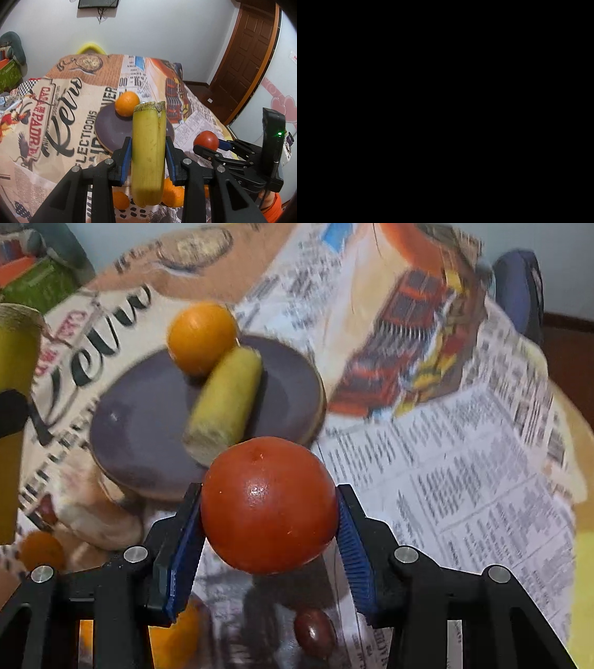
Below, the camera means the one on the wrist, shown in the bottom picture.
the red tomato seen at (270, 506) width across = 44 millimeters
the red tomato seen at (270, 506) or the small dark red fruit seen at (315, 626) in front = the red tomato
